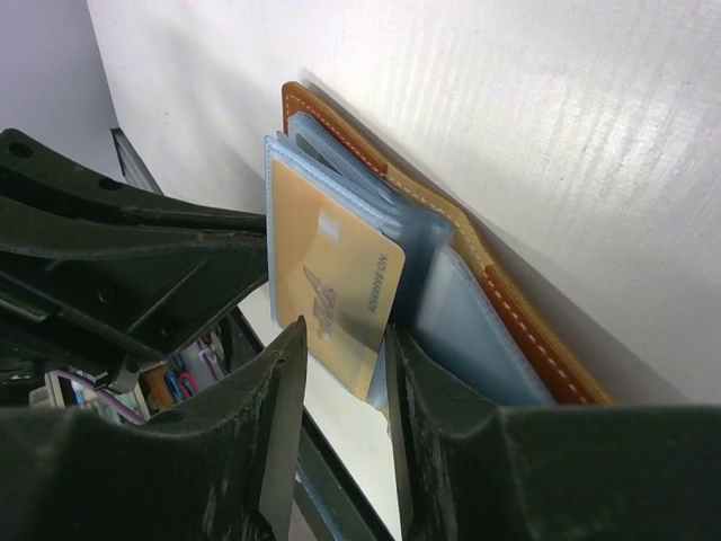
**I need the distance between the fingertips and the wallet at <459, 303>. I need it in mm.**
51 mm

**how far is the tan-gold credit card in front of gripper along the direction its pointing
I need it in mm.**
9 mm

